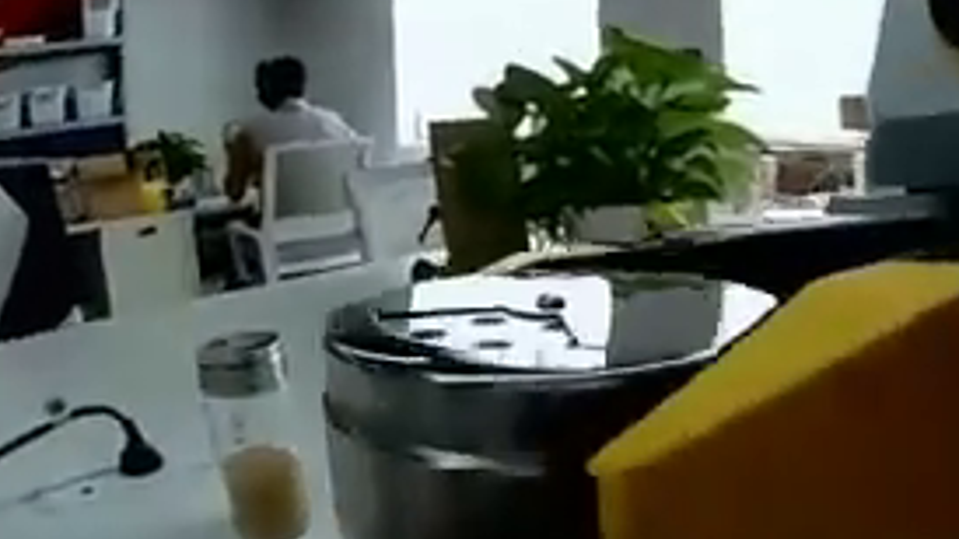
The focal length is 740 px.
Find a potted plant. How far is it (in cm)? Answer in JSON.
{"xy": [607, 152], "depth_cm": 89.9}
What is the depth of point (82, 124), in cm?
403.5
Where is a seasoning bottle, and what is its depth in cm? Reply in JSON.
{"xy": [243, 369], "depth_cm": 38.9}
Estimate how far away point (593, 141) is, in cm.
90.8
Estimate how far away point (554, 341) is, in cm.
7.2
